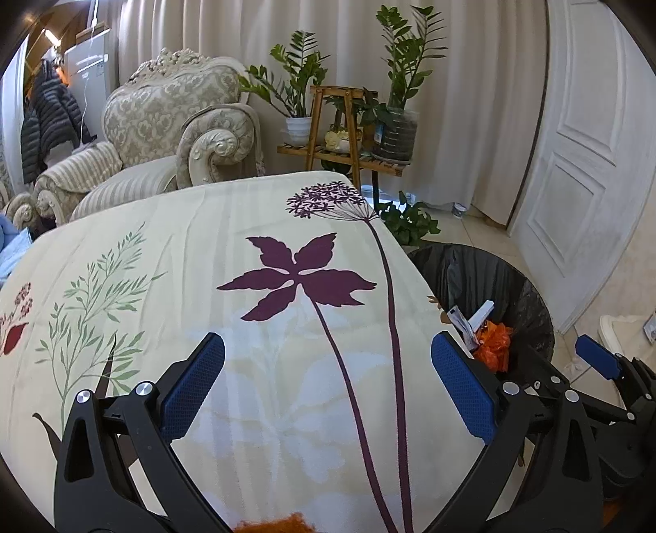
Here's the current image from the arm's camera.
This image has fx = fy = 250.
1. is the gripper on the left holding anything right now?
no, its jaws are open and empty.
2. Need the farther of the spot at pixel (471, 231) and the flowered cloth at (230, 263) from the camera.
the spot at pixel (471, 231)
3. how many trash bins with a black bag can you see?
there is one trash bin with a black bag.
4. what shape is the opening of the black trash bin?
round, like an oval from here
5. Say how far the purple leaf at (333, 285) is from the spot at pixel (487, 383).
about 6.3 inches
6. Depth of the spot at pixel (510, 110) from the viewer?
about 40.9 inches
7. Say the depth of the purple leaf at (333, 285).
about 8.5 inches
